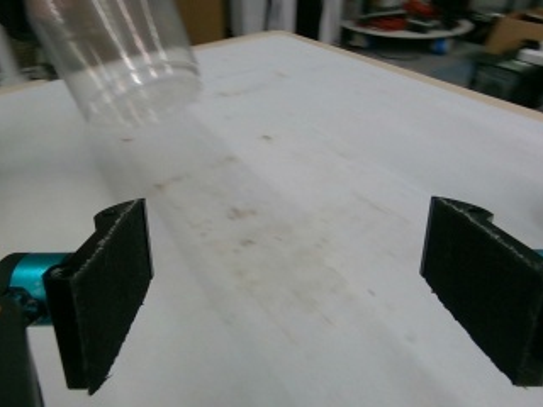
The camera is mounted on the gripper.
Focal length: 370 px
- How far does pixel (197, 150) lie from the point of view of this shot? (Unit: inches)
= 13.4
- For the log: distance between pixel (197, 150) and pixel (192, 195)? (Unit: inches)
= 2.7
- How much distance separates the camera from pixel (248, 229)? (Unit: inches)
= 10.1
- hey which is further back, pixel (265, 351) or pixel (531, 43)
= pixel (531, 43)
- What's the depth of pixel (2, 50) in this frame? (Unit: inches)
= 68.2
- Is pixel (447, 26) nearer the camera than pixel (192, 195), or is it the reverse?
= pixel (192, 195)
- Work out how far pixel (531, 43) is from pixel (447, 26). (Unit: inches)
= 54.4
